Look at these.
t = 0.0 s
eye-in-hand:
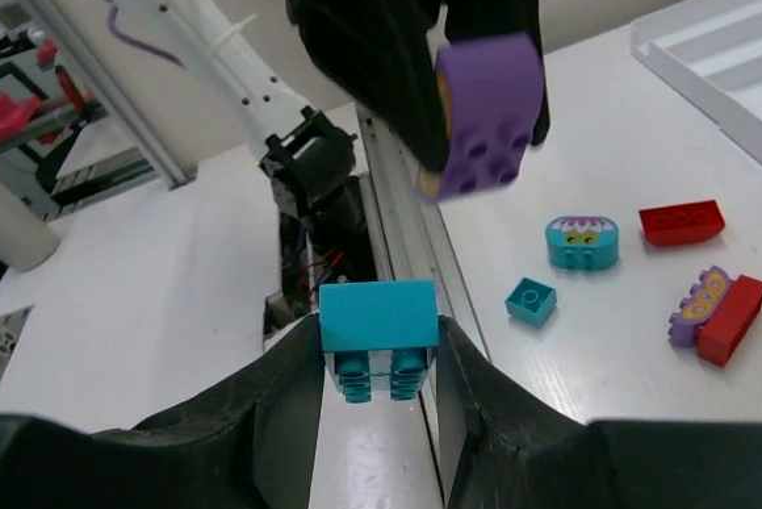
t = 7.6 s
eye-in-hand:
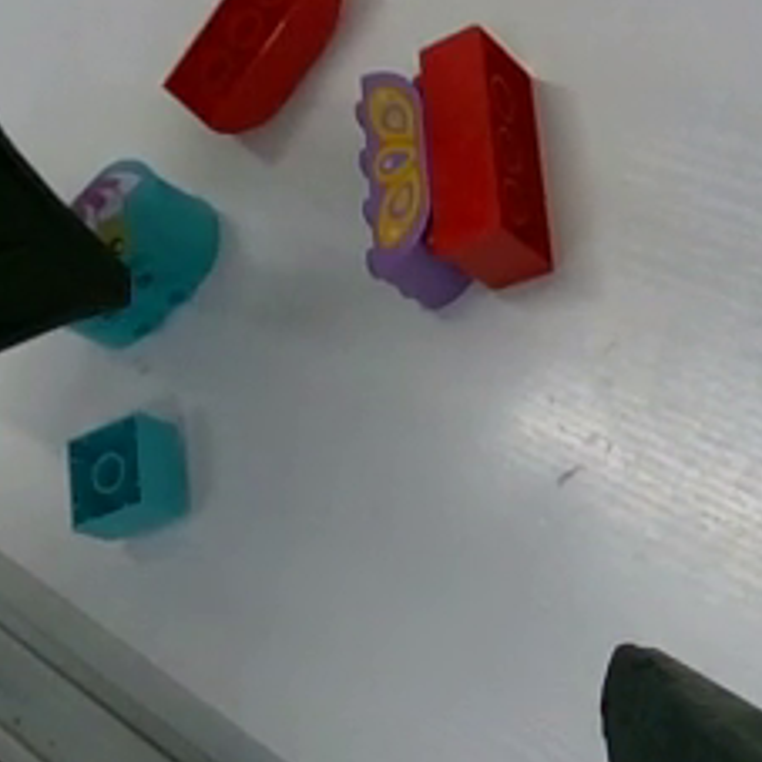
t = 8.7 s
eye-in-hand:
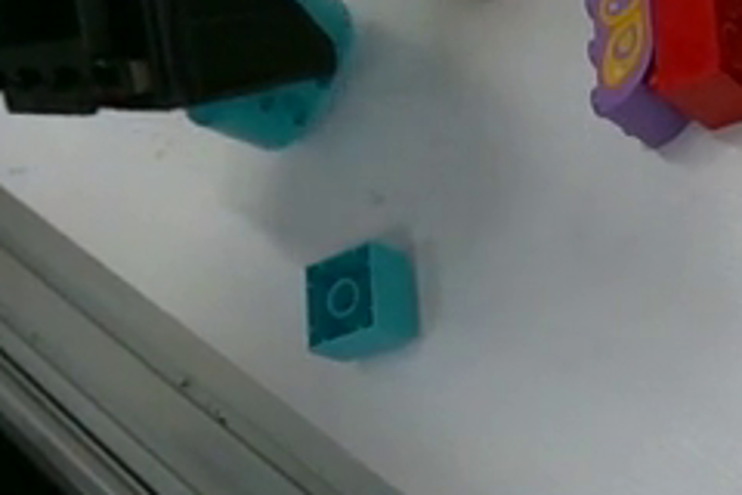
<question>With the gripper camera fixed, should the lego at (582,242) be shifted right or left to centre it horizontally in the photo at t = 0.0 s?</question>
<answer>Left</answer>
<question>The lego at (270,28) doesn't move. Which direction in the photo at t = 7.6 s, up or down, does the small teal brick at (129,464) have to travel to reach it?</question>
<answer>Up</answer>
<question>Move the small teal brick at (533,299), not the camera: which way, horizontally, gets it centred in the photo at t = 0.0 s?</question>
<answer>Left</answer>
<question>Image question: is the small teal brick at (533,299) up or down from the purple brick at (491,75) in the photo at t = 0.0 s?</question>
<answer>Down</answer>
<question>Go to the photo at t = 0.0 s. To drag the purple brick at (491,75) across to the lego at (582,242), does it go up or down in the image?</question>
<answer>Down</answer>
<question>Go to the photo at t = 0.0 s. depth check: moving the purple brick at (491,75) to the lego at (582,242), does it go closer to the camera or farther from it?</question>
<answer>Farther</answer>
